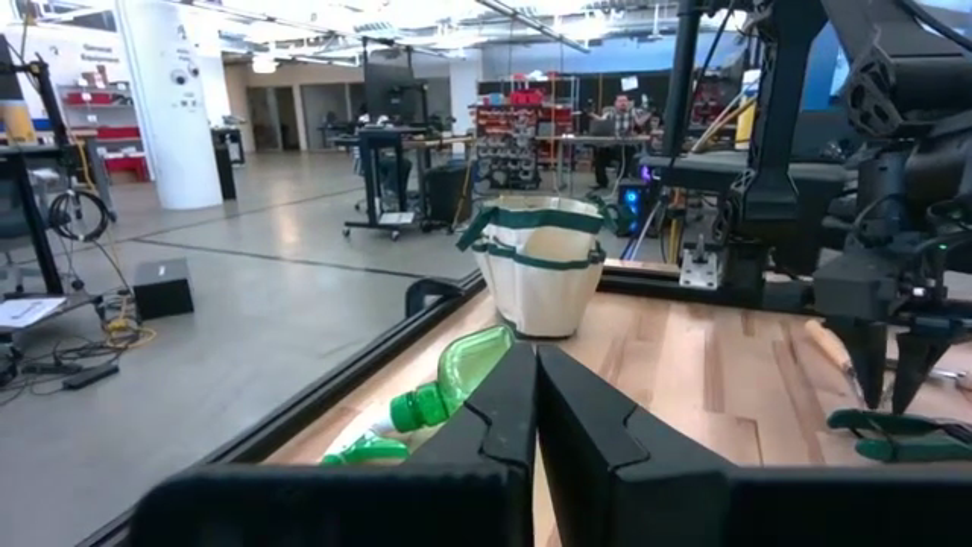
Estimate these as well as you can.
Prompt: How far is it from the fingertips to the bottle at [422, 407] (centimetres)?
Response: 30.3 cm

